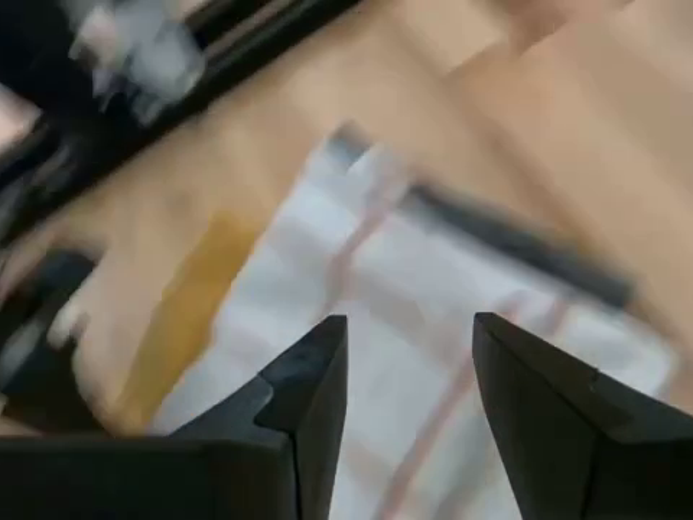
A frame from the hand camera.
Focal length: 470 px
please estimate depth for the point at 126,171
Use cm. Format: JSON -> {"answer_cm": 35.0}
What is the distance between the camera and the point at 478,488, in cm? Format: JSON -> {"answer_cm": 19.9}
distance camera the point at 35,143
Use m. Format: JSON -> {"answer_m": 0.366}
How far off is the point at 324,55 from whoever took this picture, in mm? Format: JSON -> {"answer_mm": 322}
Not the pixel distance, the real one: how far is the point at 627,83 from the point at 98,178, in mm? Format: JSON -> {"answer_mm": 355}
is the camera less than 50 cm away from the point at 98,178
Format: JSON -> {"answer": true}
